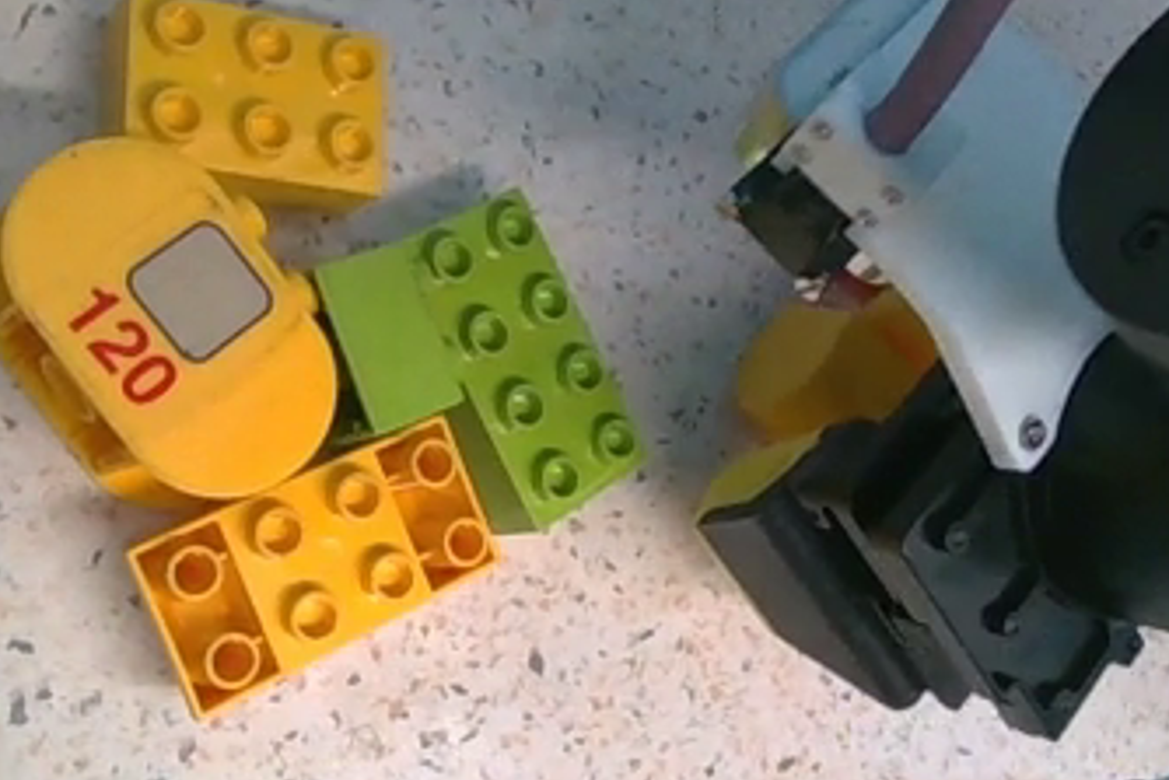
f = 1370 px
Sanity check: how long is the lime green brick seen at (x=404, y=383) really, in millimetres? Tell me briefly.
Roughly 32 mm at its longest.
30 mm of clearance, enough for the lime green brick seen at (x=404, y=383)?
yes
Estimate the camera's range to the yellow lego seen at (x=264, y=96). Give it in millimetres. Answer in a sentence.
The yellow lego seen at (x=264, y=96) sits about 248 mm away.
